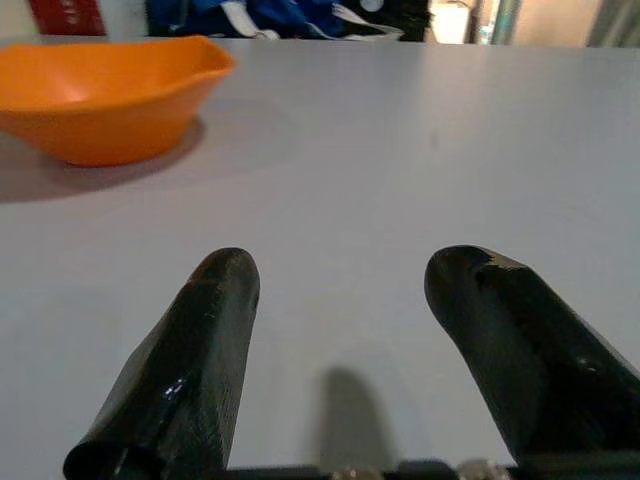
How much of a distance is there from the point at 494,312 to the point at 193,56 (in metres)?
0.339

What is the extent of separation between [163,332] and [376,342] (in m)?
0.091

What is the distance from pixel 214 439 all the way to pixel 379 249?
127 mm

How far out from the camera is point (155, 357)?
2.44 inches

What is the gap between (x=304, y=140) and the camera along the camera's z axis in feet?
0.968

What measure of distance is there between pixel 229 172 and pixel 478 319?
0.673ft

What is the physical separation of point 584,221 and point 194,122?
0.929ft

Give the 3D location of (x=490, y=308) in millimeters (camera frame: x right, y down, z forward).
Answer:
(32, 14, 77)

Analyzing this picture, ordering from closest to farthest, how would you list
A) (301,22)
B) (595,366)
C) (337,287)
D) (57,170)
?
(595,366) → (337,287) → (57,170) → (301,22)

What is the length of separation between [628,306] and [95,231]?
241 mm

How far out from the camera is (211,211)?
218 mm

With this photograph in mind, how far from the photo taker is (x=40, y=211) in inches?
8.83

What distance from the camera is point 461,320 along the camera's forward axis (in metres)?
0.091

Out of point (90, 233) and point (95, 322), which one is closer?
point (95, 322)

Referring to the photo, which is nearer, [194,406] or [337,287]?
[194,406]

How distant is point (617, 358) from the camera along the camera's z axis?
62 mm

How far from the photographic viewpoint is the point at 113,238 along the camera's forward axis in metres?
0.199

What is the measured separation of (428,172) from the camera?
0.249 meters

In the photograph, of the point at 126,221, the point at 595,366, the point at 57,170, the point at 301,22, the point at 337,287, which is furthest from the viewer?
the point at 301,22

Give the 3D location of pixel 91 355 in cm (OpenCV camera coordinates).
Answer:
(-7.9, 4.1, 13.8)

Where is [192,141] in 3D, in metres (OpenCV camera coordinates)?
(-0.095, -0.069, 0.300)

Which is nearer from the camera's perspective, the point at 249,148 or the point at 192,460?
the point at 192,460

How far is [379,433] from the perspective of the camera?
11.6 cm
